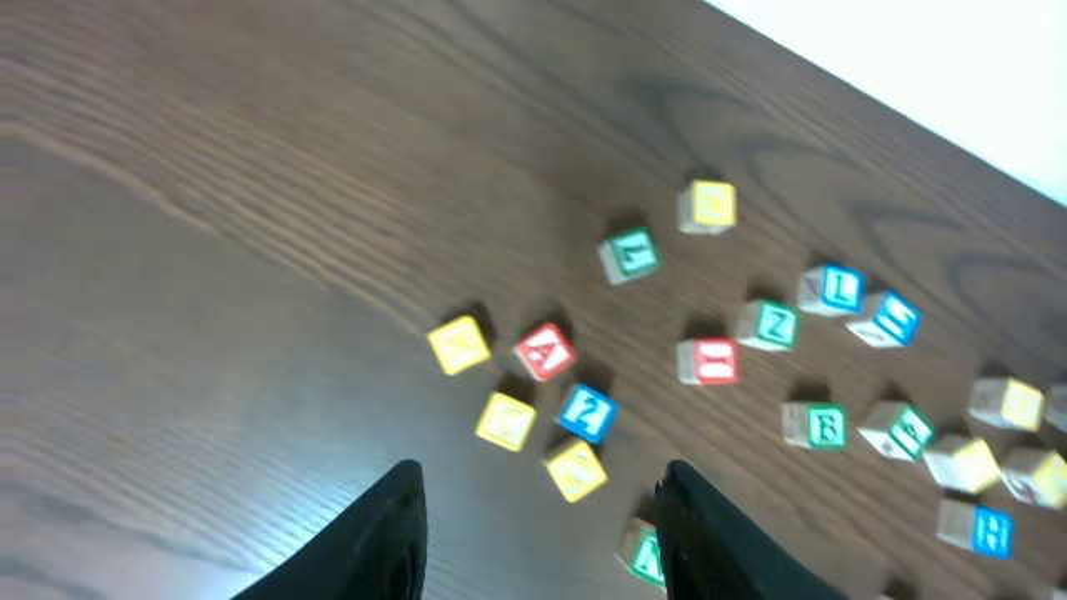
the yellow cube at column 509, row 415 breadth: 3.2 cm
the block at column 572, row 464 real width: 3.1 cm
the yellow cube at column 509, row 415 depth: 35.4 cm
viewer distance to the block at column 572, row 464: 35.5 cm
